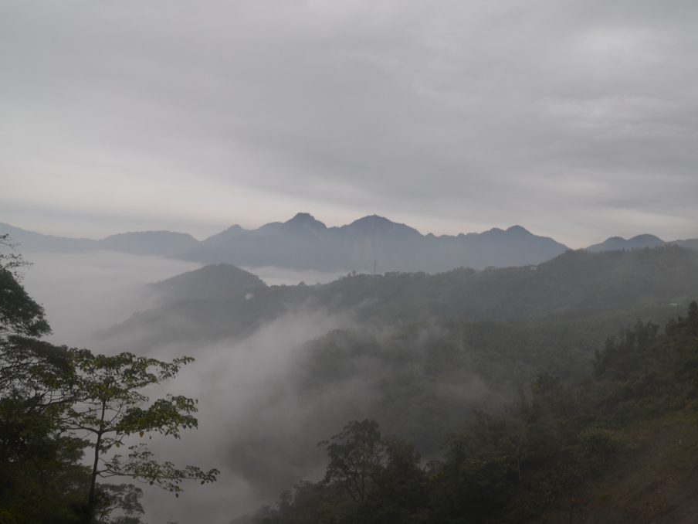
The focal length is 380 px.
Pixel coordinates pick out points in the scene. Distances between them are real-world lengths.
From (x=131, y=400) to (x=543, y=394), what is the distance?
31.6 meters

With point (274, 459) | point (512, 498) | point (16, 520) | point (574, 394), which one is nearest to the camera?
point (16, 520)

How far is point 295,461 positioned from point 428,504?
66841 millimetres

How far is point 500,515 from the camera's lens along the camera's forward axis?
16320 mm

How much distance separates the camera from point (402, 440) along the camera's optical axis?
2451 cm

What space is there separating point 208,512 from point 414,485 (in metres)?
63.5

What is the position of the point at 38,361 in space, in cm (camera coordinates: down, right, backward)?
(292, -913, -1104)

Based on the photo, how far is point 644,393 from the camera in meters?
21.3

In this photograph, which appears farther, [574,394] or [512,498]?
[574,394]

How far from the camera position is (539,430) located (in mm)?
19205

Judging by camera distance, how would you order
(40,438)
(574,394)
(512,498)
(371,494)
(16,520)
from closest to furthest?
(16,520) → (40,438) → (512,498) → (371,494) → (574,394)

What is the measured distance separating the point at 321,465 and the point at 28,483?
7518 cm

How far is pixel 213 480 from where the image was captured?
22.8 feet

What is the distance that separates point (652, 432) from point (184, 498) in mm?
78585

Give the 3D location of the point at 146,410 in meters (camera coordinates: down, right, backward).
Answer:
(2.66, -3.63, -6.74)

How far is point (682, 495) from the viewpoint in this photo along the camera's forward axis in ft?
36.5

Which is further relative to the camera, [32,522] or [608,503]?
[608,503]

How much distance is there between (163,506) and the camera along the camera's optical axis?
66.7 metres

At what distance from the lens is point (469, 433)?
24.3m

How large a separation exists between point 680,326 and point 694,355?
32.3 feet

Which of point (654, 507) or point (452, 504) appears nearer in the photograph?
point (654, 507)

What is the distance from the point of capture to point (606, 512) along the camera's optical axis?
12.7 m

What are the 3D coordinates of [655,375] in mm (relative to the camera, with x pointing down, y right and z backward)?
(6430, 17447, -21613)
